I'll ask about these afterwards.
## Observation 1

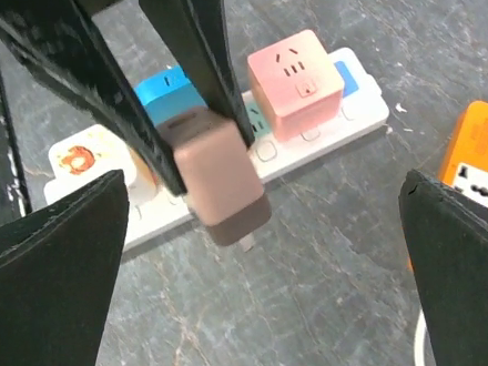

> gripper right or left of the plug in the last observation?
right
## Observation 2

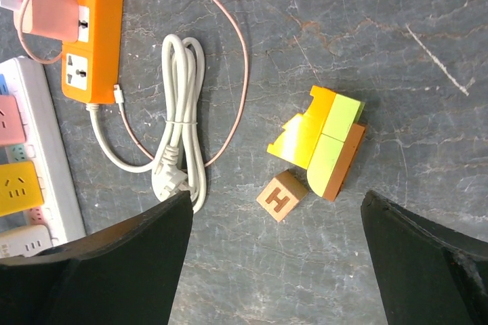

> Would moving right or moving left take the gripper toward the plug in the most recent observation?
left
